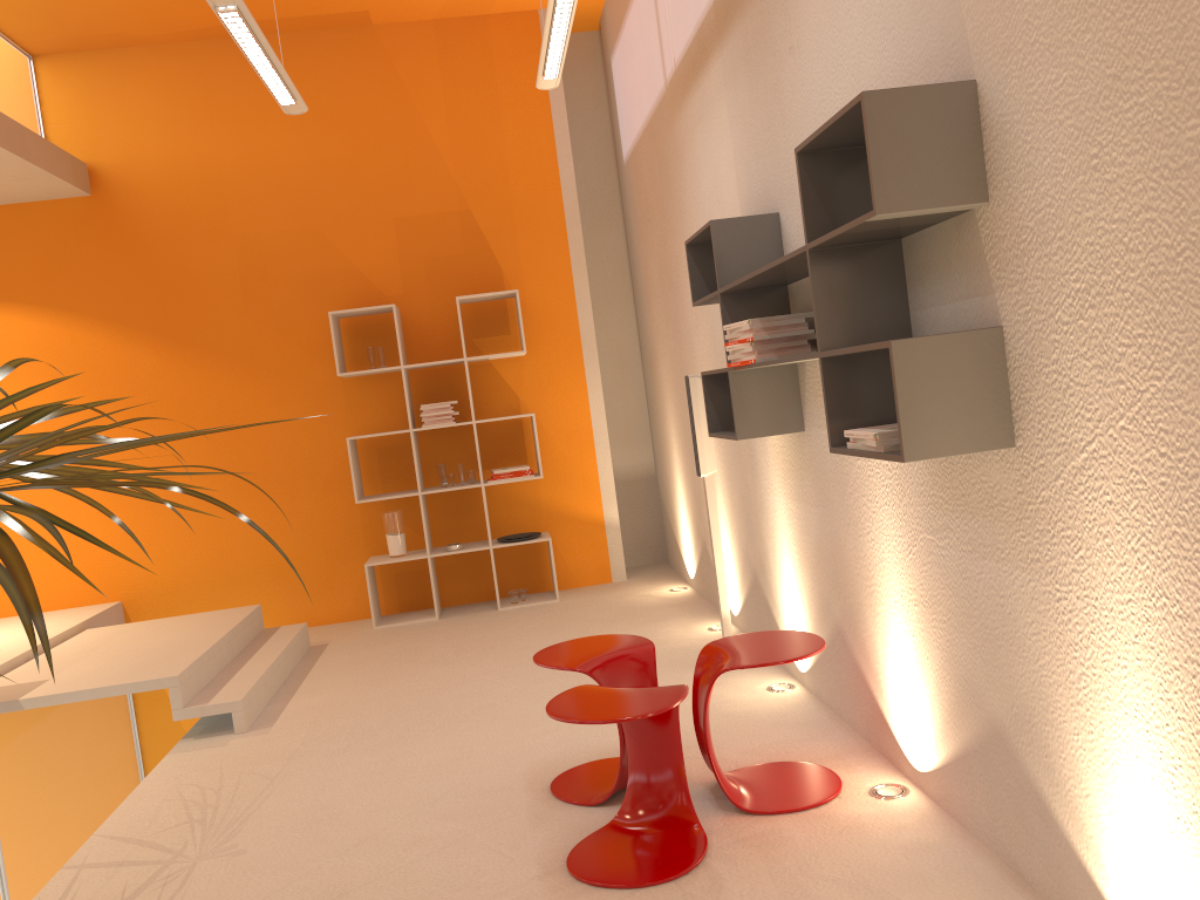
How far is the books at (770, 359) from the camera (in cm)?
349.6
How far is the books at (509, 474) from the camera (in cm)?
667.9
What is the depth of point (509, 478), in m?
6.671
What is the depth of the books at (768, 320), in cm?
349.3
